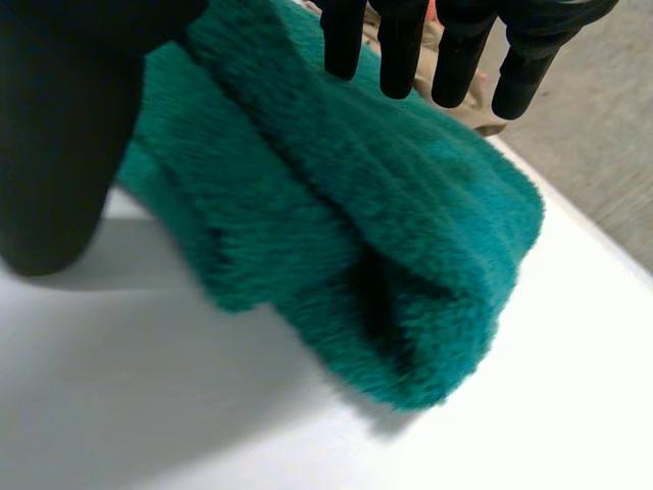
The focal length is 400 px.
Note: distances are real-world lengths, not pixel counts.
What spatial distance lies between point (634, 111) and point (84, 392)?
29.71 inches

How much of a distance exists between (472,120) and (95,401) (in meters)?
0.47

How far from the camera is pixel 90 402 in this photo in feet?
0.39

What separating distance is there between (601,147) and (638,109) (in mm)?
66

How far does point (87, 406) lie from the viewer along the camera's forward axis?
119 mm

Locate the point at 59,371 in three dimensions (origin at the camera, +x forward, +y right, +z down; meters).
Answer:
(0.123, -0.081, 0.040)

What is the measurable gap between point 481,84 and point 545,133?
0.26 m

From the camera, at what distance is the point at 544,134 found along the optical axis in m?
0.68

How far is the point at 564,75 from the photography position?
0.66 metres

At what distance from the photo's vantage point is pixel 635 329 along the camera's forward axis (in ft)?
0.99

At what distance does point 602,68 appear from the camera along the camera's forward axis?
0.62 m

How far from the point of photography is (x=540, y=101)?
687 millimetres

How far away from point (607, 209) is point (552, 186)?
0.290 feet

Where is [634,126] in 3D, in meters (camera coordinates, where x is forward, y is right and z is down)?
(0.594, 0.464, -0.173)

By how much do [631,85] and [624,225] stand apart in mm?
210

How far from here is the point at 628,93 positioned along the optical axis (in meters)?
0.60

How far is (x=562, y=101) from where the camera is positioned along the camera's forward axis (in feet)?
2.17

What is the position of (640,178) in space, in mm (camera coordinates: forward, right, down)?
(589, 470, -94)
